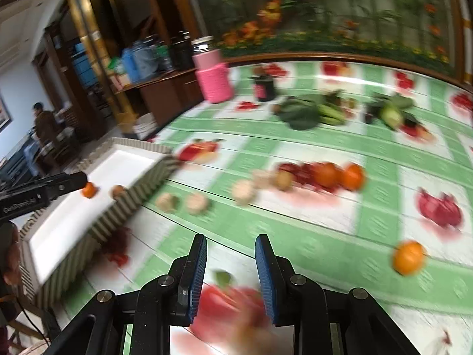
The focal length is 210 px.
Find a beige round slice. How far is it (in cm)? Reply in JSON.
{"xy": [196, 202], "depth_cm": 25.0}
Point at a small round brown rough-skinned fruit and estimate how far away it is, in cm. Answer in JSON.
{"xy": [284, 179], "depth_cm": 24.0}
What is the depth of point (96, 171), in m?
0.39
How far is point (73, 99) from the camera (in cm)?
262.8
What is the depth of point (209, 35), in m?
1.21
